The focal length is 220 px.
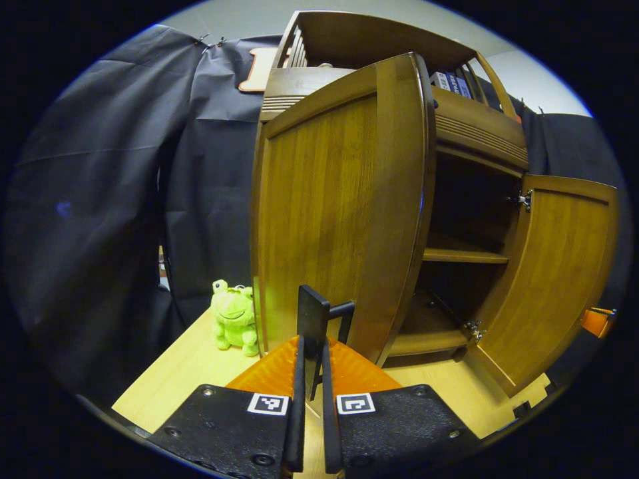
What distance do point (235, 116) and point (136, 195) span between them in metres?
0.443

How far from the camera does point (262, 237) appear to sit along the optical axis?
1.026 ft

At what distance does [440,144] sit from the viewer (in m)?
0.266

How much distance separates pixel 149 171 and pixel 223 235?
0.352m

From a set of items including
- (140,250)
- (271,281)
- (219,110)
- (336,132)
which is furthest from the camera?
(219,110)

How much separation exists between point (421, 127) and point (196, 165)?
0.677 meters

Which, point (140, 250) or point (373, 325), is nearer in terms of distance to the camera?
point (373, 325)

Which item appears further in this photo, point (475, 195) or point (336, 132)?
point (475, 195)

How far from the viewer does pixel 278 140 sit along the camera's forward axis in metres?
0.252

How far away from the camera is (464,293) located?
479mm

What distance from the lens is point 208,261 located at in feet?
2.200

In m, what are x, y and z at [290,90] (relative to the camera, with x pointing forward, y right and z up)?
(0.257, -0.044, 0.269)

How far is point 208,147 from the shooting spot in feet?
1.838

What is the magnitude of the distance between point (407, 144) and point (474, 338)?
56.2 centimetres

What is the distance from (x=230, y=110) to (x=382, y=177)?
0.741 metres

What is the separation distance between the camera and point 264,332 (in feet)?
1.205

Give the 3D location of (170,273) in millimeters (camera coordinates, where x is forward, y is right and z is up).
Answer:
(590, -505, -129)

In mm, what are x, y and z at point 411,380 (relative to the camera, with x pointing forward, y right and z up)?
(378, 229, -392)

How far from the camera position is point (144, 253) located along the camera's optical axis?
46.6 centimetres

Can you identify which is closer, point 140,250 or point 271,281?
point 271,281

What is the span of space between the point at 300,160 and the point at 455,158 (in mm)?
271

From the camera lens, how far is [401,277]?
0.115 m

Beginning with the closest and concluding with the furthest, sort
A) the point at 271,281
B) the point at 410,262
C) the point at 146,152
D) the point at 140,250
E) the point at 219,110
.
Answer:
the point at 410,262, the point at 271,281, the point at 146,152, the point at 140,250, the point at 219,110
